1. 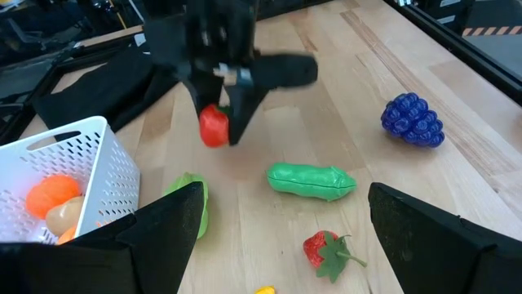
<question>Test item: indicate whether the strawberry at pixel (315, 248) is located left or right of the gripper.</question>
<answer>Right.</answer>
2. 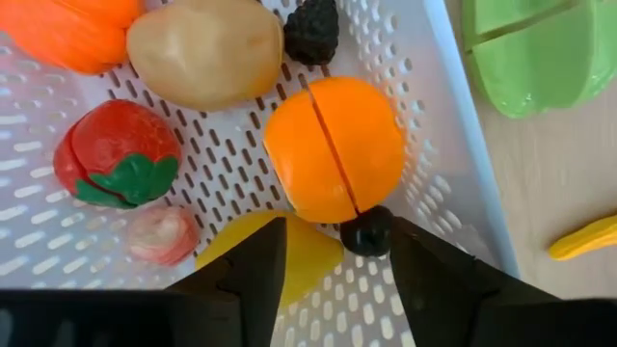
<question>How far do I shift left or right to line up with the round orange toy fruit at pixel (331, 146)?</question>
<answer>4 mm left.</answer>
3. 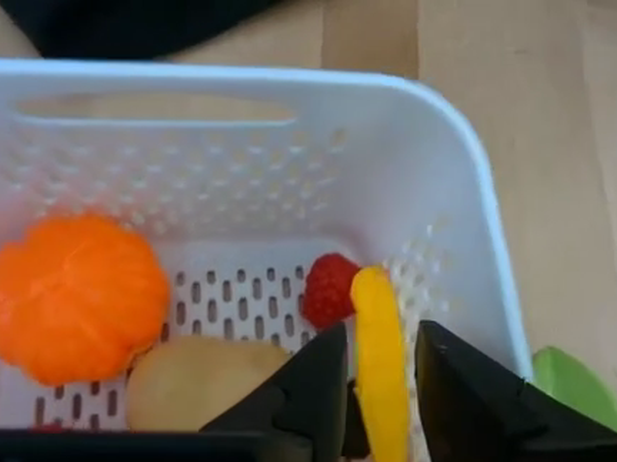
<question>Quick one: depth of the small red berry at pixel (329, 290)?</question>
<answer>158 mm.</answer>
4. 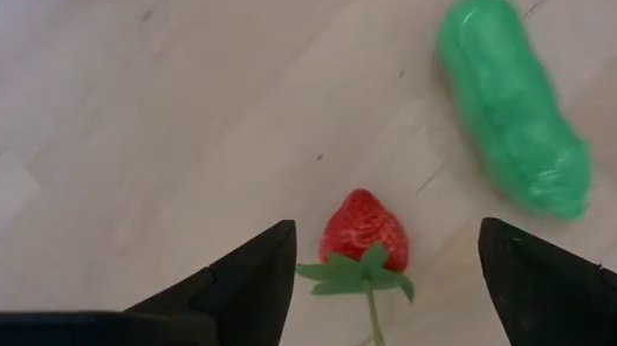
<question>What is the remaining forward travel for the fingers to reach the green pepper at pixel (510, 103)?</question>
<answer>27 mm.</answer>
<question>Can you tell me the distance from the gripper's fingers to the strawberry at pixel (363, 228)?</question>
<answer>16 mm.</answer>
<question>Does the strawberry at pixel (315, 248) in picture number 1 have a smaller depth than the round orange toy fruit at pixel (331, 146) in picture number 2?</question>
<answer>No.</answer>
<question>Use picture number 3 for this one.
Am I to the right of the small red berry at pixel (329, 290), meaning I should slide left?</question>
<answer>Yes.</answer>
